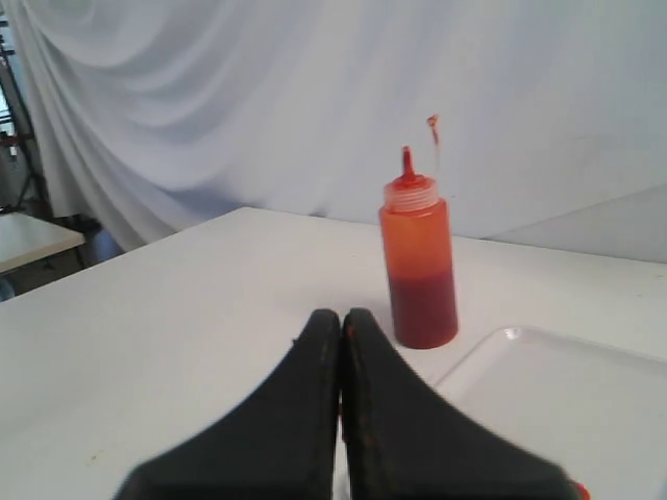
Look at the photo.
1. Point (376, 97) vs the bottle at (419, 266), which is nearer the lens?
bottle at (419, 266)
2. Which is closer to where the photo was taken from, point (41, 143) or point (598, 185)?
point (598, 185)
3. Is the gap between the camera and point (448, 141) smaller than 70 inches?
Yes.
